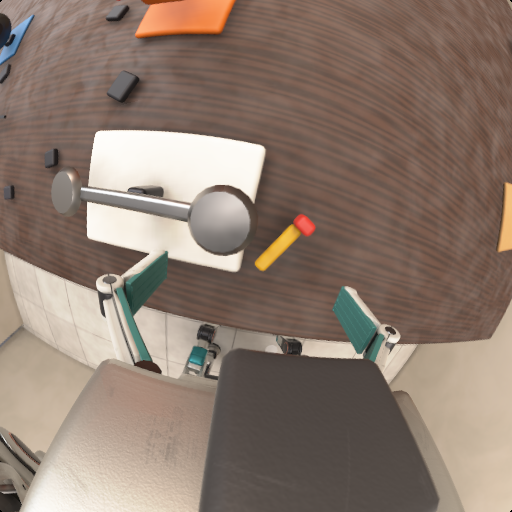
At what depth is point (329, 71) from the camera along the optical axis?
14.8cm

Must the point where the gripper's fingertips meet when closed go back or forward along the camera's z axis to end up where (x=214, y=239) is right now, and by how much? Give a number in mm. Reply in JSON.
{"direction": "back", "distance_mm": 45}

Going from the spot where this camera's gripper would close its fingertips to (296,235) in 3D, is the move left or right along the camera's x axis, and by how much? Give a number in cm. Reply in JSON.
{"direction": "right", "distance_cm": 3.4}

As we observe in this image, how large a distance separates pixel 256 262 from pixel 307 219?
57 mm

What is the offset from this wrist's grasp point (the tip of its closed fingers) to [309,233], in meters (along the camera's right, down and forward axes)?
(0.042, -0.039, -0.006)

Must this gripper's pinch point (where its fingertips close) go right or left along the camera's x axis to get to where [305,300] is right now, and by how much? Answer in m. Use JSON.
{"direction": "right", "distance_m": 0.055}

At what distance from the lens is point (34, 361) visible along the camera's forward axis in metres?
1.04

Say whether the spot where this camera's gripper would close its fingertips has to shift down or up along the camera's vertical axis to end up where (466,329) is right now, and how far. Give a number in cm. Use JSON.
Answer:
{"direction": "down", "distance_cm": 12.2}

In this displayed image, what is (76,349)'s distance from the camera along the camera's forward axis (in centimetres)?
127.3

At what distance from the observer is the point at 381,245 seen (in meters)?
0.21

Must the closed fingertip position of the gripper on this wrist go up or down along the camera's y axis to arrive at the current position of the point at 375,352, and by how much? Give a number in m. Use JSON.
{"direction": "down", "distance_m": 0.030}

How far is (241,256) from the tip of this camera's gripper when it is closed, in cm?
3.9

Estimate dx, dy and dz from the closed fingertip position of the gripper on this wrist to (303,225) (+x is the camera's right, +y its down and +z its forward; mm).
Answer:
(37, -45, -9)

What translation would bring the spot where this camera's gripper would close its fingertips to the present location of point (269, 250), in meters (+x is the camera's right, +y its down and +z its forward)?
(0.012, -0.026, 0.012)

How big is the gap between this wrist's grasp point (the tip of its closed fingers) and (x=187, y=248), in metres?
0.07

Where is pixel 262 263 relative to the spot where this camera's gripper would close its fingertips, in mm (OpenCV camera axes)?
(6, -15, 14)

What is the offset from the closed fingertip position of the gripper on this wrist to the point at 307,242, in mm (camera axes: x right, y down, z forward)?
(51, -35, 35)

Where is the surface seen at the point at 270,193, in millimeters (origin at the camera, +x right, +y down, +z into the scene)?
(13, -57, 191)
